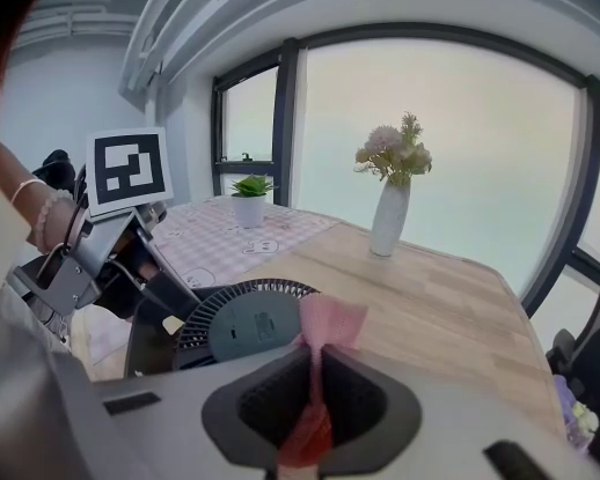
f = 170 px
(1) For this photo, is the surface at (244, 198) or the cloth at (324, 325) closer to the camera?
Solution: The cloth at (324, 325)
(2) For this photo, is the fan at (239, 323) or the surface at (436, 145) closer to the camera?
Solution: The fan at (239, 323)
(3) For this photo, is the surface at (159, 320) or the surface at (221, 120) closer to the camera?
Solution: The surface at (159, 320)
